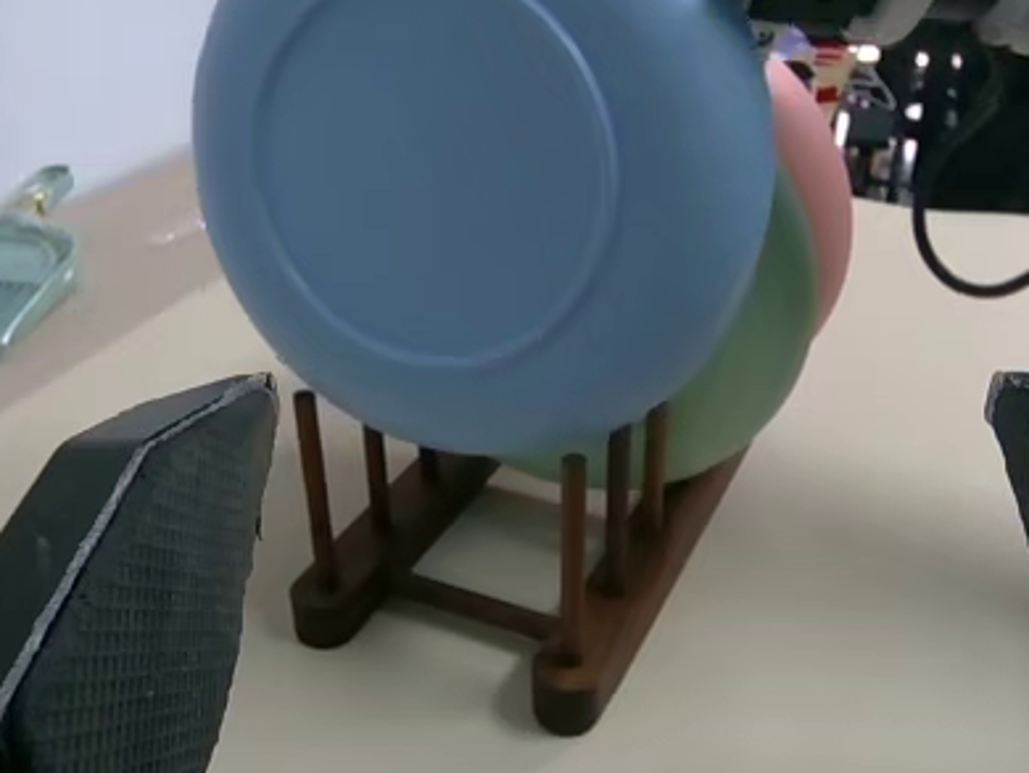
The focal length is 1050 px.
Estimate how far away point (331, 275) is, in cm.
29.5
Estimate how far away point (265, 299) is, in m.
0.310
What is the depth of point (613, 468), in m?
0.352
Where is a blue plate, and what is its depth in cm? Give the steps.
Position in the image: (481, 114)
Edges: (215, 18), (742, 292)
Span in the image = √((742 - 215)² + (292 - 18)²) = 594 px
Actual span ≈ 16.3 cm
Depth = focal length × actual span / span in the image = 1050 × 16.3 / 594 = 28.8 cm
